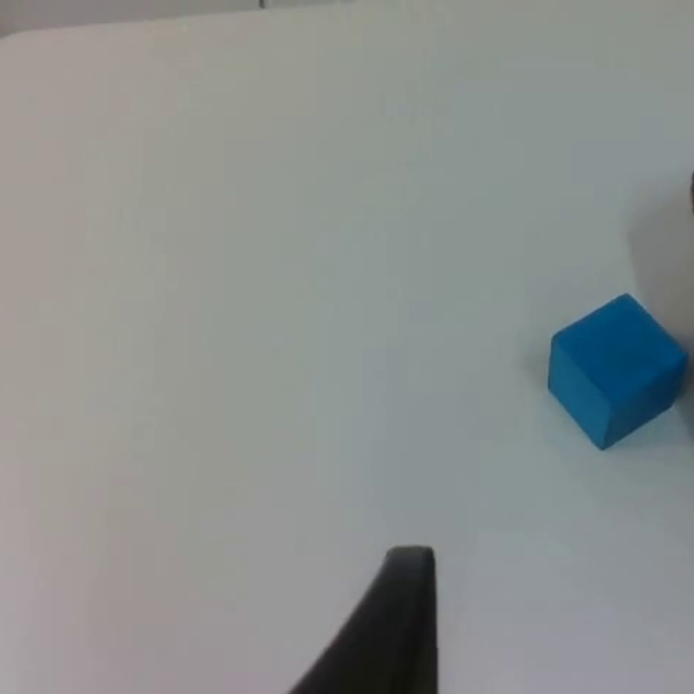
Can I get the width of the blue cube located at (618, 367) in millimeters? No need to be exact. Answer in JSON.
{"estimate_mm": 64}
